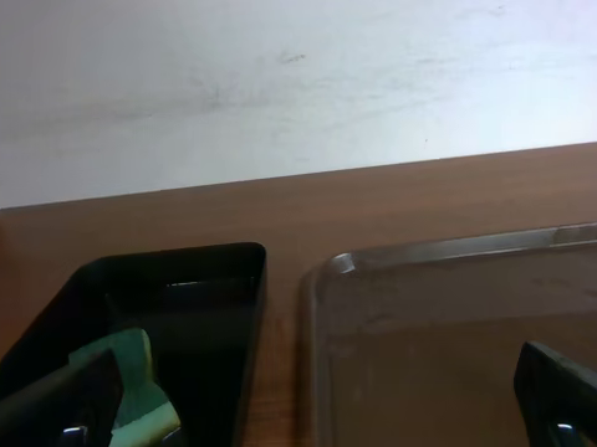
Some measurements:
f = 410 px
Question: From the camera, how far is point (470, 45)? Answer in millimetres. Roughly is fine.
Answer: around 528 millimeters

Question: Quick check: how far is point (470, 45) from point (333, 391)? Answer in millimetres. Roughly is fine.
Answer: around 482 millimeters

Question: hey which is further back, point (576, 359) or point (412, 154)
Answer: point (412, 154)

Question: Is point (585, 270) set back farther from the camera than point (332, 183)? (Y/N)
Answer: N

